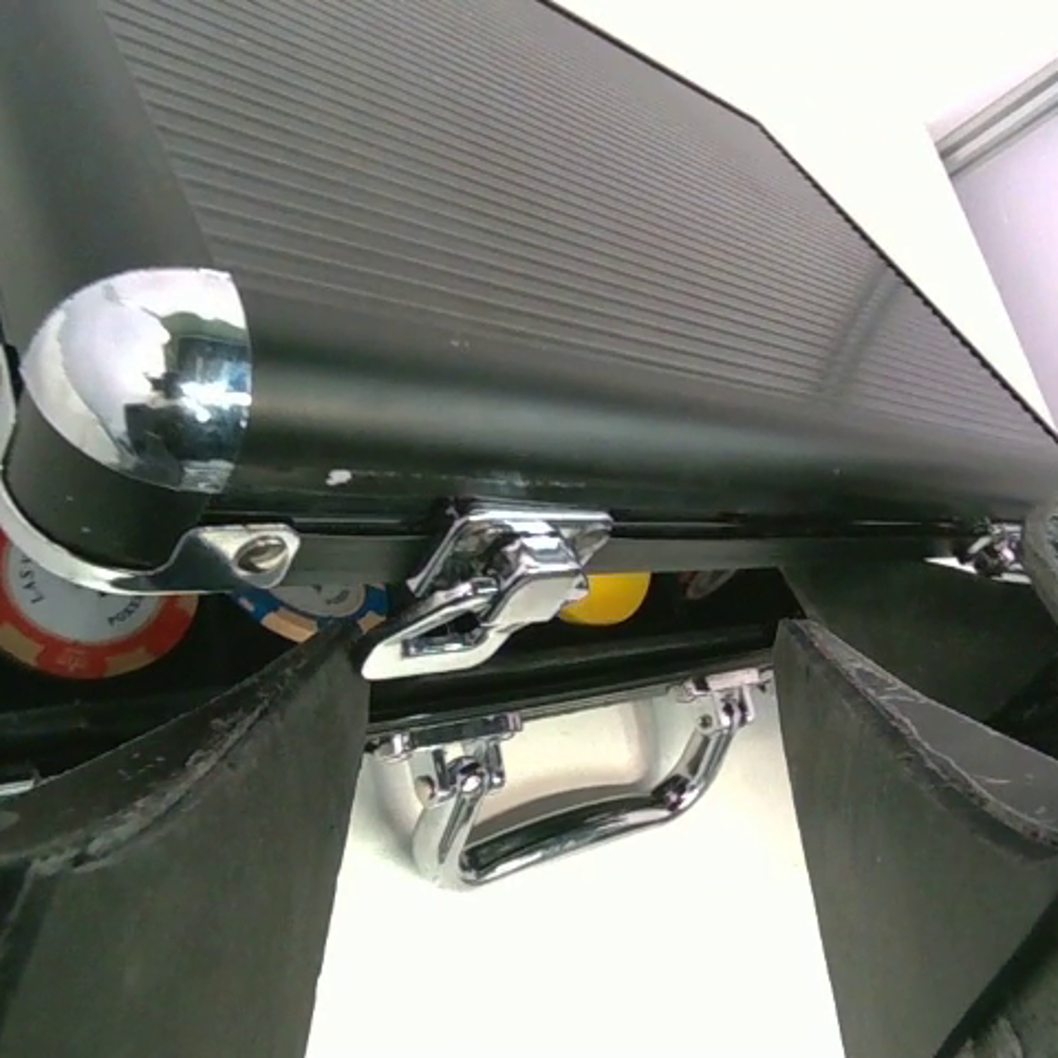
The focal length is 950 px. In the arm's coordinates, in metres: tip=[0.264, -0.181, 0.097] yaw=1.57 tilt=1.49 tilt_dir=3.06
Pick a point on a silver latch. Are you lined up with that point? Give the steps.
Silver latch: pixel (497, 583)
Where the gripper would land if lowered vertically: (291, 783)
Offset right in the picture ≈ -0.024 m (measured in the arm's xy plane; from this camera angle, the point appears right of the landing spot)
Offset up in the picture ≈ -0.003 m
Picture right, in the arm's axes = (cos(yaw), sin(yaw)) = (cos(1.57), sin(1.57)) = (0.001, 1.000)
Picture up, in the arm's axes = (-sin(yaw), cos(yaw)) = (-1.000, 0.001)
Move = offset right · picture right + offset up · picture up = -0.024 · (0.001, 1.000) + (-0.003) · (-1.000, 0.001) = (0.003, -0.024) m
Goal = tip + move = (0.264, -0.181) + (0.003, -0.024) = (0.267, -0.205) m
Distance to move = √(0.003² + (-0.024)²) = 0.024 m
Lined up (within 0.02 m)? 0.024 ≥ 0.02, so no
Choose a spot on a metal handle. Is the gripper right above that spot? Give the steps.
Metal handle: pixel (463, 860)
Where the gripper would land if lowered vertically: (291, 783)
Offset right in the picture ≈ 0.042 m
Offset up in the picture ≈ -0.011 m
Picture right, in the arm's axes = (cos(yaw), sin(yaw)) = (cos(1.57), sin(1.57)) = (0.001, 1.000)
Picture up, in the arm's axes = (-sin(yaw), cos(yaw)) = (-1.000, 0.001)
Move = offset right · picture right + offset up · picture up = 0.042 · (0.001, 1.000) + (-0.011) · (-1.000, 0.001) = (0.011, 0.042) m
Goal = tip + move = (0.264, -0.181) + (0.011, 0.042) = (0.275, -0.139) m
Distance to move = √(0.011² + 0.042²) = 0.043 m
Lined up (within 0.02 m)? 0.043 ≥ 0.02, so no
